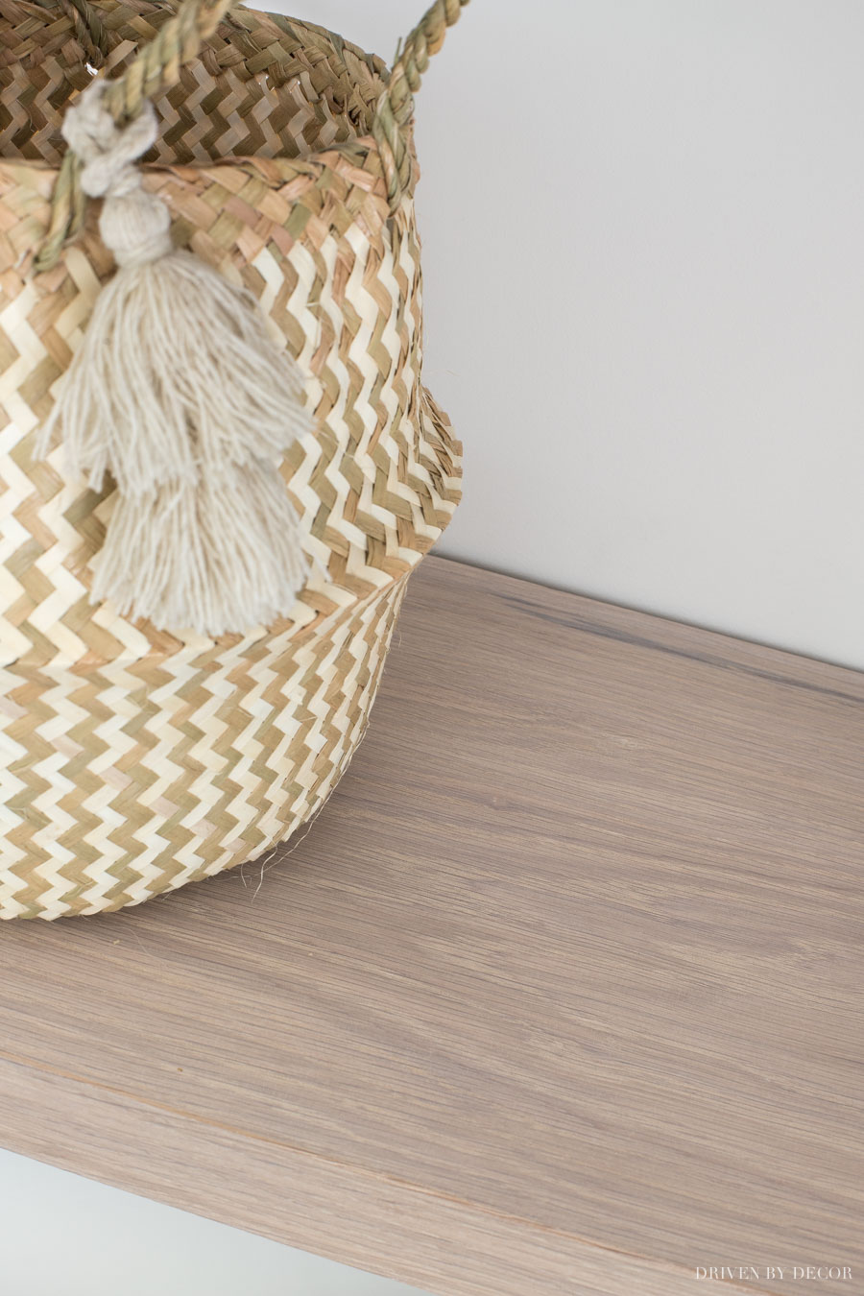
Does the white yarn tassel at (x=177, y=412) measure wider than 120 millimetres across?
no
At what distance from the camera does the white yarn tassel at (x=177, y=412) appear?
approx. 50.4 centimetres
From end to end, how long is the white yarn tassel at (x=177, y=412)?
approx. 16.5 centimetres
